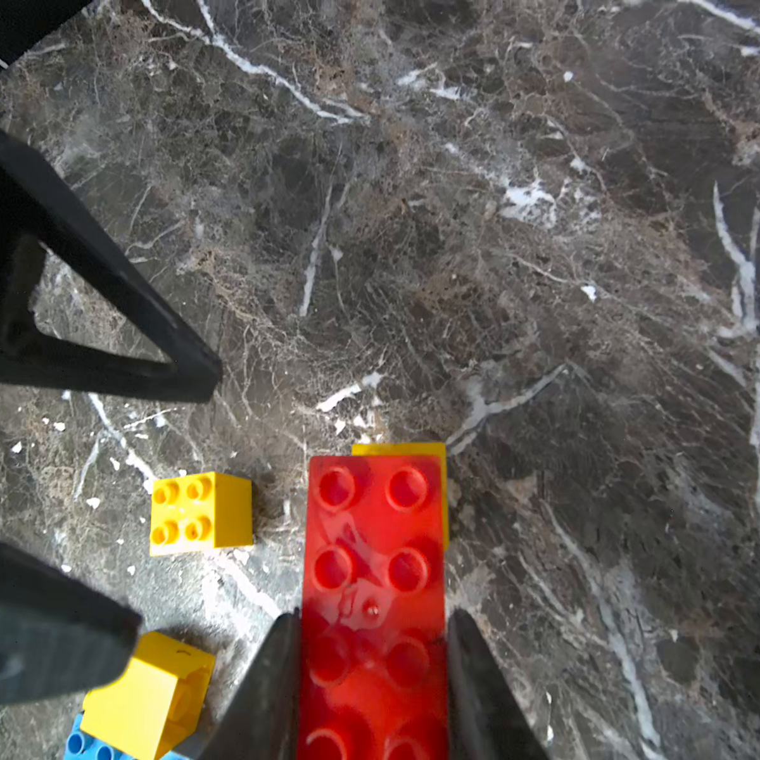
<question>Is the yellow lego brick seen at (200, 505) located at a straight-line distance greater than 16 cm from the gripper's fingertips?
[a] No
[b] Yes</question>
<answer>a</answer>
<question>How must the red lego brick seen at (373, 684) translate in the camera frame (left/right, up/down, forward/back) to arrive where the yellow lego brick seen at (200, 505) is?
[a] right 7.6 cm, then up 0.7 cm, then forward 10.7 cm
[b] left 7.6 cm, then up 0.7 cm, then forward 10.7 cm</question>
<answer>b</answer>
